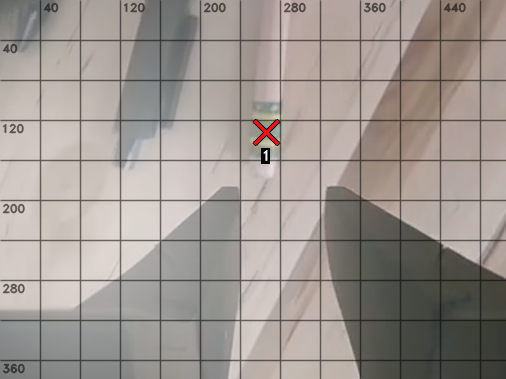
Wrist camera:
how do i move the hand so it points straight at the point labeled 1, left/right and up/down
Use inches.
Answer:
left: 0.2, up: 0.3
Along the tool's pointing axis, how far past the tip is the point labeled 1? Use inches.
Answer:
0.9
